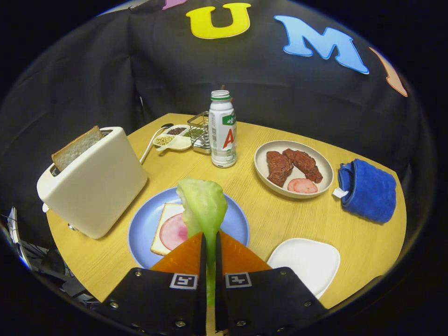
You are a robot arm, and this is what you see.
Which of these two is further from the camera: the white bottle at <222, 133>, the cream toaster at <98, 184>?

The white bottle

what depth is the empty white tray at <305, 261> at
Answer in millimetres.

153 mm

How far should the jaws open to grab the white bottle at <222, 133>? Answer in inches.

2.3 in

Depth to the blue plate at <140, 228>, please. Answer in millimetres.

233 mm

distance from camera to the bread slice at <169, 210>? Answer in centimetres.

22.2 cm

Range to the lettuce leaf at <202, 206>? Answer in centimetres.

15.2 cm

